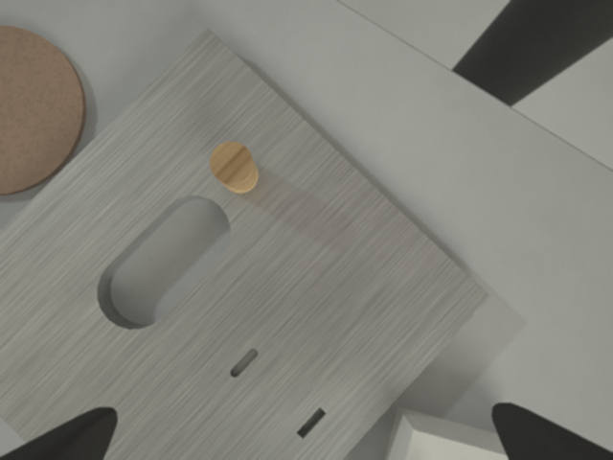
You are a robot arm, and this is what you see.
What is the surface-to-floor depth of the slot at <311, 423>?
0.4 inches
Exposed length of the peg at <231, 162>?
1.2 inches
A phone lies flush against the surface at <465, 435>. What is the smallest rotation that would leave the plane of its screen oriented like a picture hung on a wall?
0 deg
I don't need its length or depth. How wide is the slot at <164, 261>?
1.5 inches
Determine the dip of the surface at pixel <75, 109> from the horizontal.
0 deg
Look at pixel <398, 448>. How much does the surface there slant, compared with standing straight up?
0 deg
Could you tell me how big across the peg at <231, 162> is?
0.8 inches
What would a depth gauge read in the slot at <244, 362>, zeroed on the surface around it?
0.2 inches
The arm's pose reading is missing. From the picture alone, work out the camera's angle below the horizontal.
86 deg
